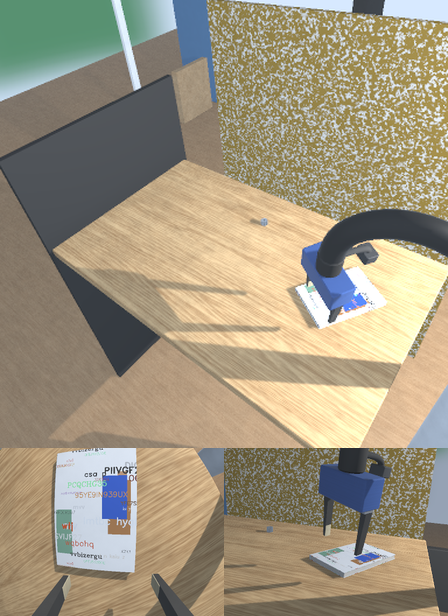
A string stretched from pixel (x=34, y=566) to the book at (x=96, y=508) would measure seventeen centimetres.
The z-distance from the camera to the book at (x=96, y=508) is twenty centimetres.
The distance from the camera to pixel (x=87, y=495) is twenty centimetres.
